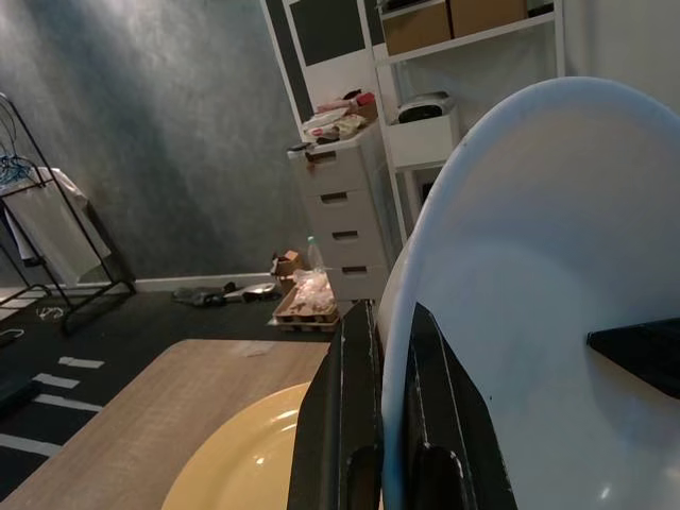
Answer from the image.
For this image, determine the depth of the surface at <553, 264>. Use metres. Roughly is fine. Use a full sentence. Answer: The surface at <553, 264> lies at roughly 0.14 metres from the camera.
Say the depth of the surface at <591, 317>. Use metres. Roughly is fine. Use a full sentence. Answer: In this image, the depth of the surface at <591, 317> is roughly 0.14 metres.
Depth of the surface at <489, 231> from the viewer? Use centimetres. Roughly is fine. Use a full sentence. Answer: The z-distance from the camera to the surface at <489, 231> is 12 centimetres.
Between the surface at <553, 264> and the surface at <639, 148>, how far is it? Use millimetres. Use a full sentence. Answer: The distance from the surface at <639, 148> to the surface at <553, 264> is 40 millimetres.
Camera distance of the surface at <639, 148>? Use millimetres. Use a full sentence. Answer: Along the camera's viewing axis, the surface at <639, 148> is 115 millimetres out.
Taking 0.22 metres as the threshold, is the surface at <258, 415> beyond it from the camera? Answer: Yes.
